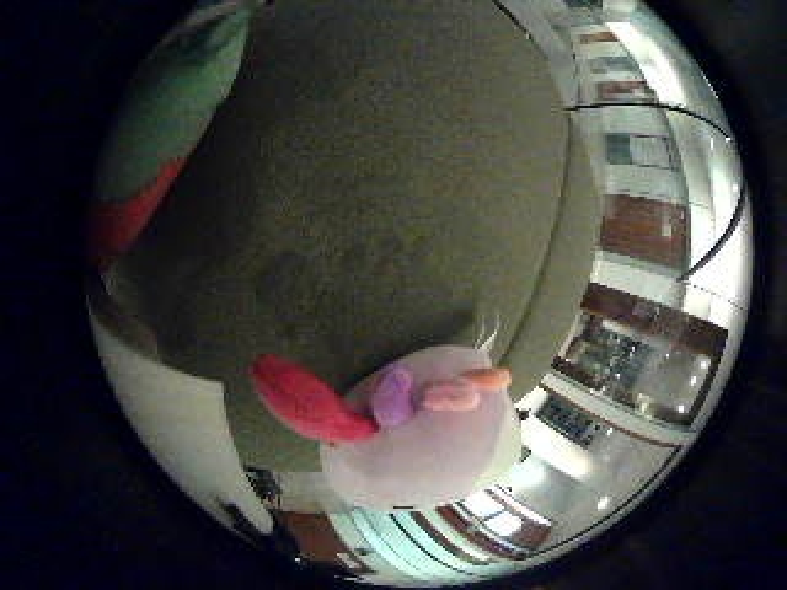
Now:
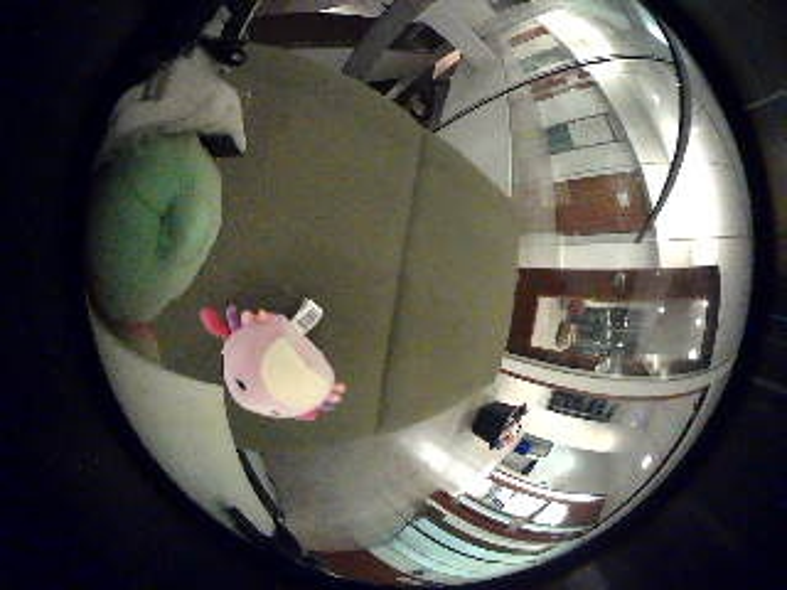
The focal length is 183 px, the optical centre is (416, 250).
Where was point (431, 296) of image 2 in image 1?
[540, 296]
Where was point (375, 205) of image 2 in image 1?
[538, 175]
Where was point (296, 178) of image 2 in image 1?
[476, 93]
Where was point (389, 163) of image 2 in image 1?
[548, 129]
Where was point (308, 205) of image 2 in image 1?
[488, 143]
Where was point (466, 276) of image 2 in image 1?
[560, 278]
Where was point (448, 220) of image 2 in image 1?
[569, 213]
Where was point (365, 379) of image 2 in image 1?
hidden
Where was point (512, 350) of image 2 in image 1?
hidden
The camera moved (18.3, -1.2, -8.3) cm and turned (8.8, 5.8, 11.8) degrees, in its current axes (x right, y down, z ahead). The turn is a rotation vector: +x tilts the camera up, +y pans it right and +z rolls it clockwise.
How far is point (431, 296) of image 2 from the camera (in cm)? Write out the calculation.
Match in image 1: (540, 296)
Lens distortion: too large to triangulate
Estimated depth ≈ 38.3 cm
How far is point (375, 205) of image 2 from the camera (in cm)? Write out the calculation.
Match in image 1: (538, 175)
Lens distortion: too large to triangulate
Estimated depth ≈ 30.4 cm
